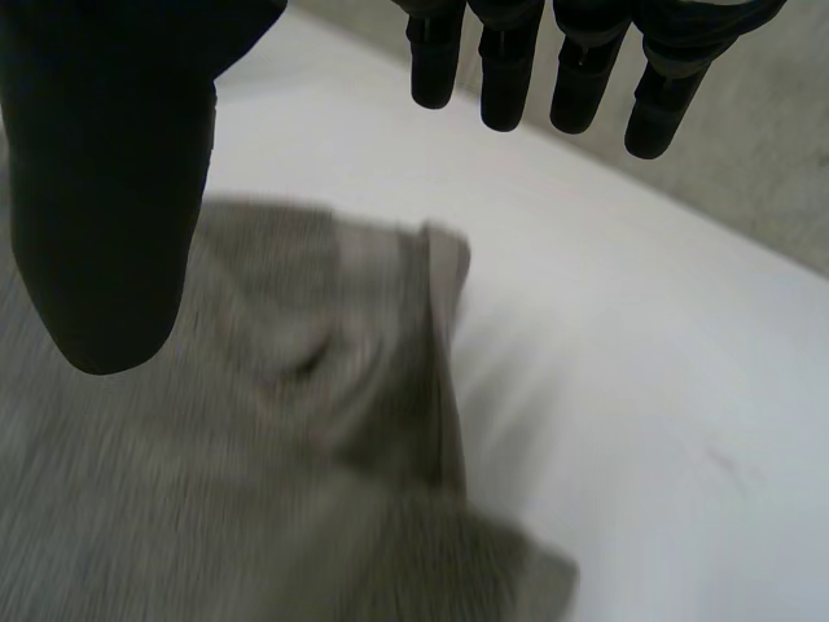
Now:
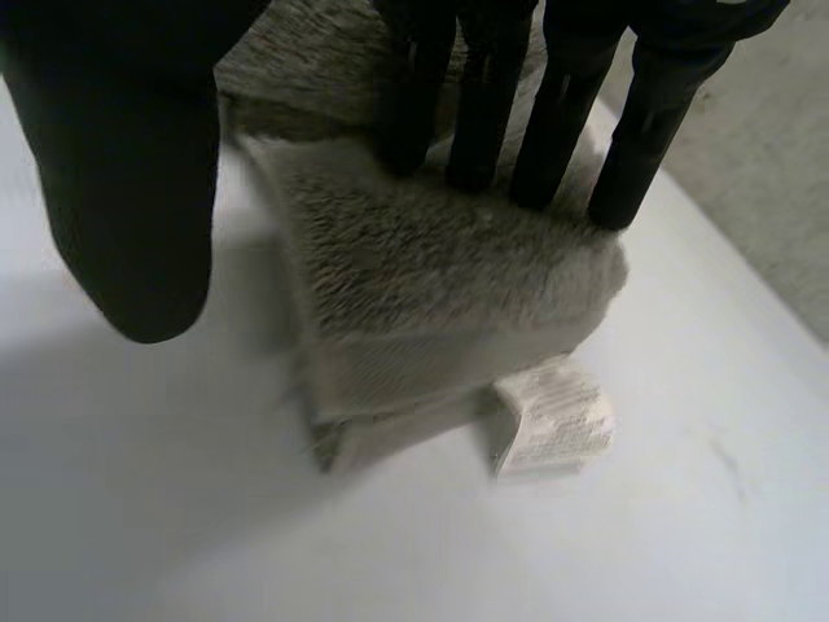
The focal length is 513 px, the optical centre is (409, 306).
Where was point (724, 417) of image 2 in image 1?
[719, 423]
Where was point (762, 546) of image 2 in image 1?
[772, 530]
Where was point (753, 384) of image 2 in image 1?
[747, 372]
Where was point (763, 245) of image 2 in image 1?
[739, 211]
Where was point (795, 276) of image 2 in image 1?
[779, 228]
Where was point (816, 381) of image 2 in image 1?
[821, 330]
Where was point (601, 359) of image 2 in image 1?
[593, 425]
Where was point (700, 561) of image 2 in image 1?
[712, 568]
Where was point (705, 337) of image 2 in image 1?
[690, 349]
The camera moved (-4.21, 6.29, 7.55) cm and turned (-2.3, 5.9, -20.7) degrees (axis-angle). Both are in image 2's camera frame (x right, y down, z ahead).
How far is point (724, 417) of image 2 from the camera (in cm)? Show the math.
Match in image 1: (719, 423)
Lens distortion: small
Without the rotation = (719, 423) rotated by (2.3, -5.9, 20.7) degrees = (596, 483)
Parallax in x = 596 - 724 = -128 px
Pixels from centre = 596 - 409 = 187 px
Depth = (focal length * move right - pixels from centre * move ahead) / parallax = (513 * (-4.21) - 187 * 7.55) / (-128) = (-2159.73 - 1411.85) / (-128) = -3571.58 / (-128) = 27.9 cm
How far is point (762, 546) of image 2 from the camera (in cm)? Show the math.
Match in image 1: (772, 530)
Lens distortion: small
Without the rotation = (772, 530) rotated by (2.3, -5.9, 20.7) degrees = (604, 591)
Parallax in x = 604 - 762 = -158 px
Pixels from centre = 604 - 409 = 195 px
Depth = (focal length * move right - pixels from centre * move ahead) / parallax = (513 * (-4.21) - 195 * 7.55) / (-158) = (-2159.73 - 1472.25) / (-158) = -3631.98 / (-158) = 23.0 cm
